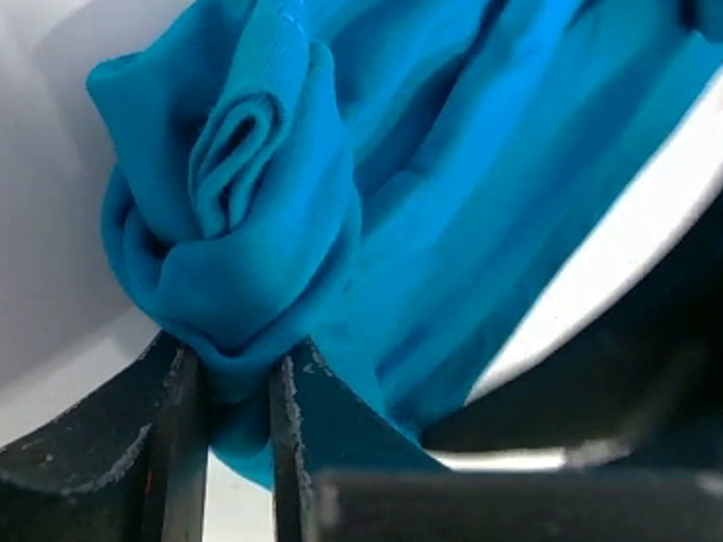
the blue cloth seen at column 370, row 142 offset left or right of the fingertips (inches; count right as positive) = 1
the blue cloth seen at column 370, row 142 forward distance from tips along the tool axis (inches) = 2
